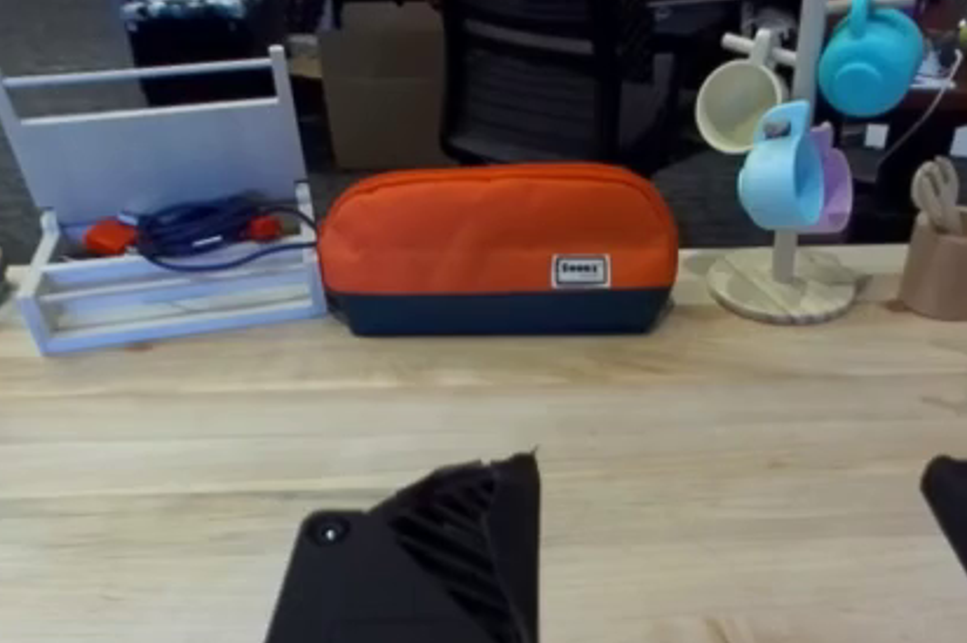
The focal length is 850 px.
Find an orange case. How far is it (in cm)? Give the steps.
Location: (449, 242)
Edges: (318, 248), (677, 248)
Size in the image = 677 − 318 = 359 px
Physical size ≈ 23.1 cm
Distance = focal length × physical size / size in the image = 850 × 23.1 / 359 = 54.7 cm
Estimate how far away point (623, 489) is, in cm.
44.3
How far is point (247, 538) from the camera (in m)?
0.418
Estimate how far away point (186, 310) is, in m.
0.574
